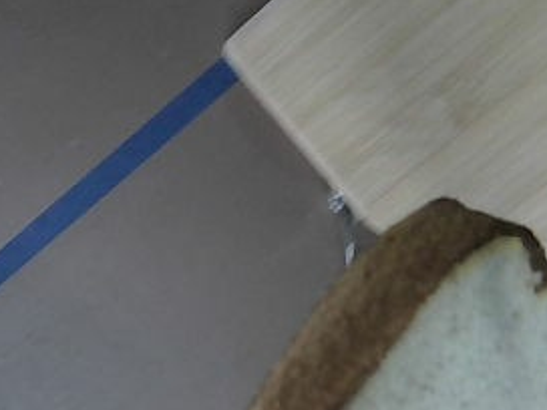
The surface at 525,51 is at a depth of 12.5 inches.
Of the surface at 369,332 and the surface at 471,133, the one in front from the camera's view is the surface at 369,332.
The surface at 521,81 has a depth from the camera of 12.6 inches.
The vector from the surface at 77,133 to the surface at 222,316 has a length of 3.5 inches.
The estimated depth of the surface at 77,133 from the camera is 12.4 inches.
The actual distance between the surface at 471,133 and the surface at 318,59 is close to 2.3 inches.
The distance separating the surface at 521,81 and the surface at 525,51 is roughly 0.4 inches.
